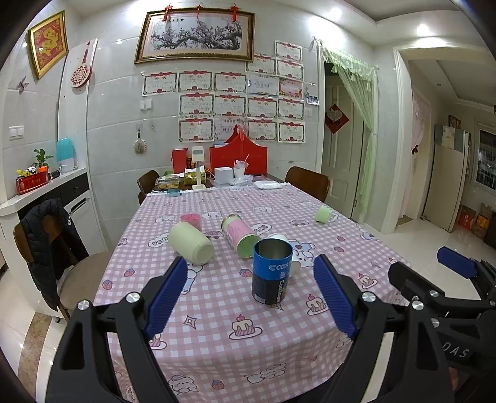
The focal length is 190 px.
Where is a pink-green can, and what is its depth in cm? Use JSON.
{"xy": [241, 238], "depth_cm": 43.7}
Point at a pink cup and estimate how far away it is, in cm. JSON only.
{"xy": [193, 219], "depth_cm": 51.3}
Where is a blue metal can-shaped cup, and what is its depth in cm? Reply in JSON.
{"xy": [272, 254], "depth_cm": 33.7}
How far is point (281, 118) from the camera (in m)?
1.521
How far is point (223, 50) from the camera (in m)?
1.150
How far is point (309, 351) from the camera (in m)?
0.261
